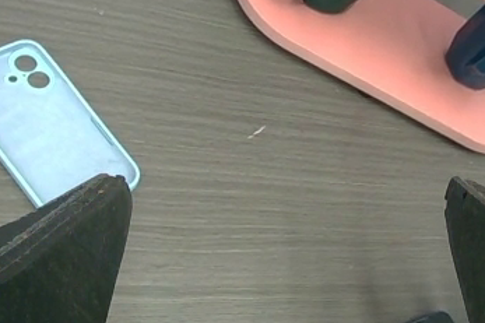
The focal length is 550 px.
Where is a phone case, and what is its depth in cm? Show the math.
Location: (13, 92)
Opposite edges: (1, 161), (82, 96)
Size in pixels = sqrt((82 - 1)^2 + (161 - 96)^2) = 104 px
True size: about 7.9 cm
Distance from the camera = focal length * true size / size in pixels = 550 * 7.9 / 104 = 41.8 cm
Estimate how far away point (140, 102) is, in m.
0.46
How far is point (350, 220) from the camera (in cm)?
50.0
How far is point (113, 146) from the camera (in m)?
0.43
